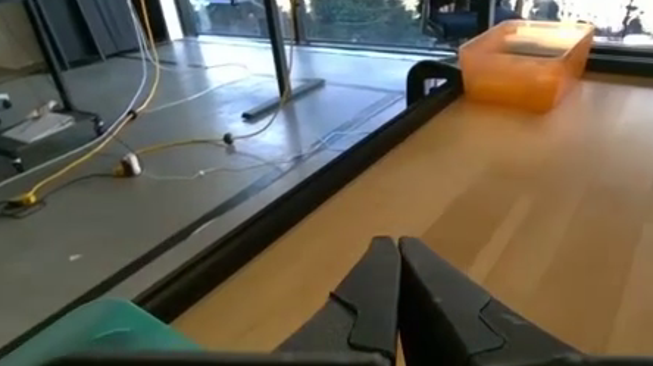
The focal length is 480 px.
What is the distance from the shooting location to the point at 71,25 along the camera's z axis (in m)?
4.372

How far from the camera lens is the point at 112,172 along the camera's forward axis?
2.497 metres

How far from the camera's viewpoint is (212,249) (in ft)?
1.167

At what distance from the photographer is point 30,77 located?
4.233 meters

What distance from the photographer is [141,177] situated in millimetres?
2426

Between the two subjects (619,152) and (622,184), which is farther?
(619,152)

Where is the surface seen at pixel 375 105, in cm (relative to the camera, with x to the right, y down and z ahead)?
(31.5, -49.4, 300.6)

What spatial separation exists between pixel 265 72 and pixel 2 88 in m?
2.124

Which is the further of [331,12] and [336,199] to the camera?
[331,12]

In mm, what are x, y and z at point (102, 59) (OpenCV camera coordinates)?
(-2130, -1179, 4627)

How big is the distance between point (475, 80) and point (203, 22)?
4899 mm

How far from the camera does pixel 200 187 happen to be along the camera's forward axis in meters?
2.262

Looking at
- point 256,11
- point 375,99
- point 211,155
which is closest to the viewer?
point 211,155

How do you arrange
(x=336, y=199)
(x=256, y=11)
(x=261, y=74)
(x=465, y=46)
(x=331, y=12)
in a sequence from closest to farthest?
(x=336, y=199) < (x=465, y=46) < (x=261, y=74) < (x=331, y=12) < (x=256, y=11)

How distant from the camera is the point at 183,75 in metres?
4.075

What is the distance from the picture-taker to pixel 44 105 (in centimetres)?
335.6

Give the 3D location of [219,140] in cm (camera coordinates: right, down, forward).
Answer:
(-60.0, -24.3, 273.6)

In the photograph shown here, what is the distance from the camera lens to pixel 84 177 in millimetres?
2495

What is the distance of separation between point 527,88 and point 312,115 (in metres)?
2.434

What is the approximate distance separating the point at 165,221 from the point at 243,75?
2.128m

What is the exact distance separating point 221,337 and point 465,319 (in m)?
0.263

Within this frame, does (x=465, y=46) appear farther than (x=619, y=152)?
Yes

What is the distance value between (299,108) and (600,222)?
2.819 metres
